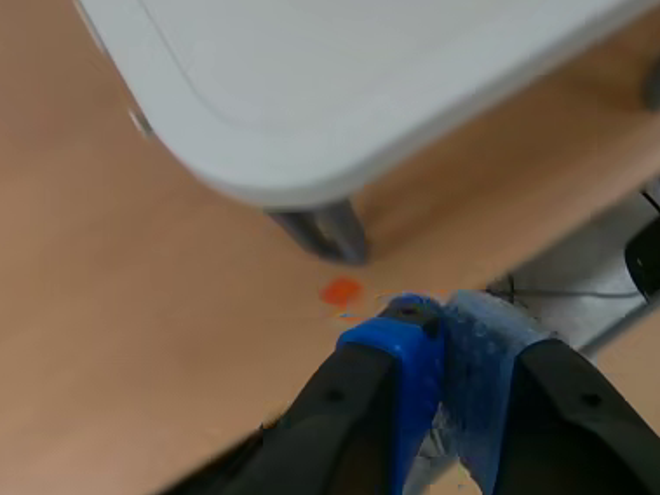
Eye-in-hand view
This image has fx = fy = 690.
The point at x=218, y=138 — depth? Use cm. 26.7 centimetres
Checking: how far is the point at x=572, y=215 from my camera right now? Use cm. 45.6 centimetres
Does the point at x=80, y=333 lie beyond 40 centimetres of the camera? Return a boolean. true
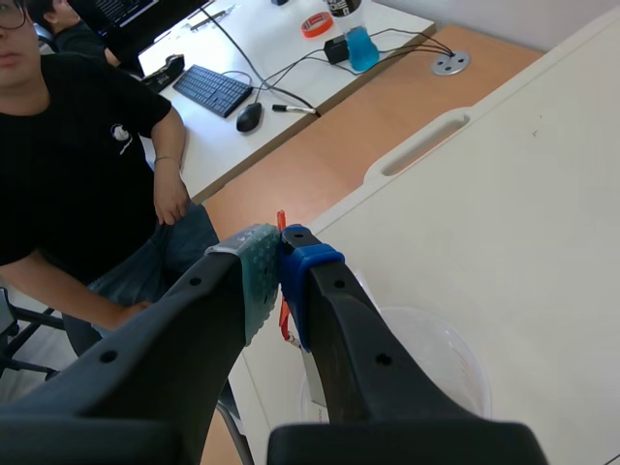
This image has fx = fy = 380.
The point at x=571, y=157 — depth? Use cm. 30.3 centimetres
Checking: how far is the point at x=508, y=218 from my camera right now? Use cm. 29.7 centimetres
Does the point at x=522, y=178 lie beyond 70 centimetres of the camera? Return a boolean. false
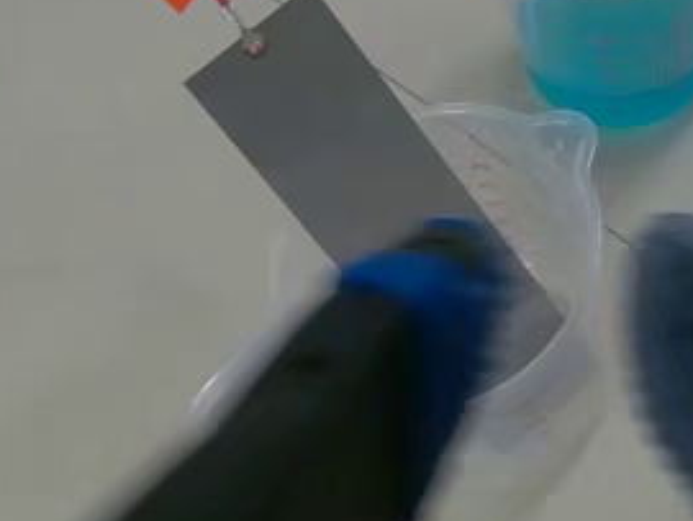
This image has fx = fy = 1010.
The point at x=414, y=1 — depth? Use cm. 43.2 centimetres
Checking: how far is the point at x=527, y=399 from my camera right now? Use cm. 33.4 centimetres
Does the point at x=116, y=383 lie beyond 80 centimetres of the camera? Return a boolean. false
